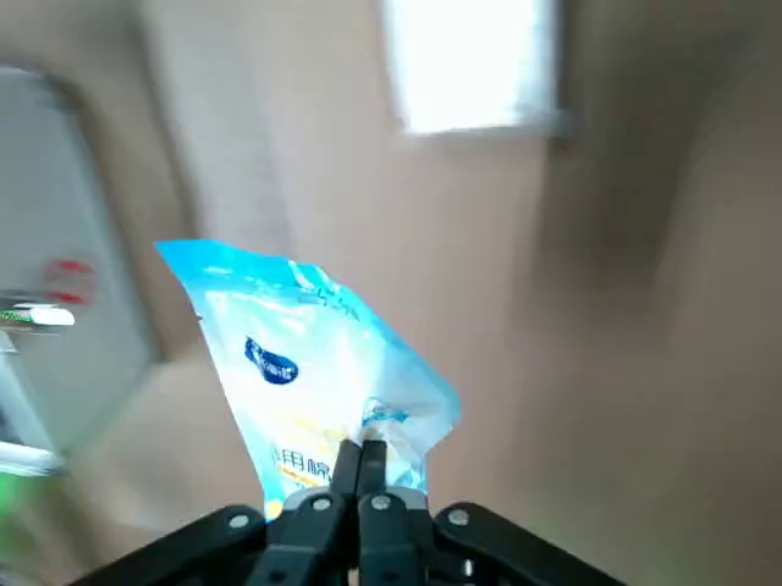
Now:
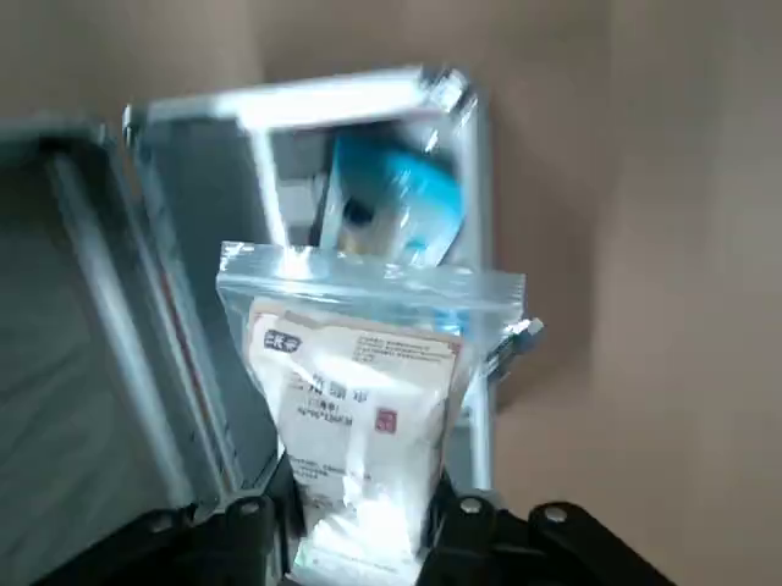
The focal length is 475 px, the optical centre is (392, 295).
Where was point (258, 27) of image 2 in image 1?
out of view
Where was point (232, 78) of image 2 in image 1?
out of view
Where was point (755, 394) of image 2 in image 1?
hidden
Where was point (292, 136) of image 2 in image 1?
out of view
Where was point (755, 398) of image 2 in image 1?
hidden
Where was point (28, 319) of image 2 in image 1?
out of view
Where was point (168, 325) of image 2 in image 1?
out of view
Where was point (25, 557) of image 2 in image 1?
out of view
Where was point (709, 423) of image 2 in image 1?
hidden
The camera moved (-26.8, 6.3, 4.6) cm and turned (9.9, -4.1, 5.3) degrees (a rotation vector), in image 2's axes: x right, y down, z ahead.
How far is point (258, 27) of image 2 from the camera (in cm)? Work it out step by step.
In image 1: out of view, so can't triangulate
Estimated depth ≈ 29.5 cm
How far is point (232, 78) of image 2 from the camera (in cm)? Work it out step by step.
In image 1: out of view, so can't triangulate
Estimated depth ≈ 31.2 cm
